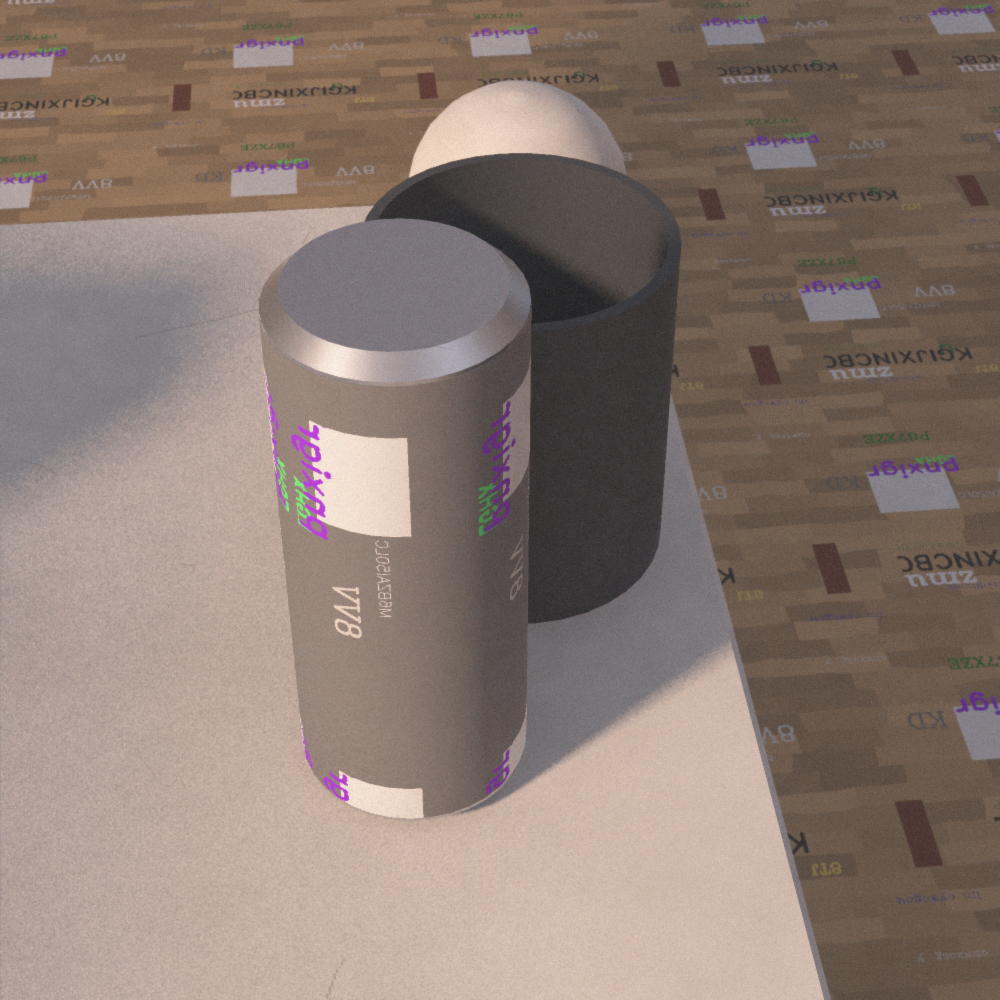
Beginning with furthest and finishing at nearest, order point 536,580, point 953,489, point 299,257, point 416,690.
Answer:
point 953,489 > point 536,580 > point 416,690 > point 299,257

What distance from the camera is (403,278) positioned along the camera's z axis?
0.372m

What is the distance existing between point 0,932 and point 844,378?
1.470 metres

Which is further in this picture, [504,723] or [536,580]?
[536,580]

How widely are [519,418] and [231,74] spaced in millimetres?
1957

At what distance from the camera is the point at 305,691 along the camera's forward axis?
16.83 inches

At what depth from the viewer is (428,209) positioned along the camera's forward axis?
1.589 ft

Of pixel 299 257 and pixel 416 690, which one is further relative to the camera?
pixel 416 690

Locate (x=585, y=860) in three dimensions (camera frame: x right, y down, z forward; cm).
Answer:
(1.9, 8.1, 43.3)

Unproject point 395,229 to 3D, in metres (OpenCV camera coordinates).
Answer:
(-0.021, -0.054, 0.385)

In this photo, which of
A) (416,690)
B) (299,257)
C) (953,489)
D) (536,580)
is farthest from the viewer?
(953,489)

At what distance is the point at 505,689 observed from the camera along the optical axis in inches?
16.68

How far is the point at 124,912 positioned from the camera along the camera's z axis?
422mm

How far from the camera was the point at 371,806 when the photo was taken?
0.435 m

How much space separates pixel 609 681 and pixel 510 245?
0.117m

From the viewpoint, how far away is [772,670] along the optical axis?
152.1 cm

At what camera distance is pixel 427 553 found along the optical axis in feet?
1.255

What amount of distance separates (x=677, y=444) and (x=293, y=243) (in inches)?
6.14

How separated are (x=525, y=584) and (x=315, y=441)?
0.069 meters

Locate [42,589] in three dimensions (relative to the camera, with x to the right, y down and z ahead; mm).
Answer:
(-119, 23, 500)

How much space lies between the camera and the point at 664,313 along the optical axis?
451 millimetres

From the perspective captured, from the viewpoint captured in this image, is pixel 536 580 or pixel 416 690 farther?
pixel 536 580

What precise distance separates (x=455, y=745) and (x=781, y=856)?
0.079 meters
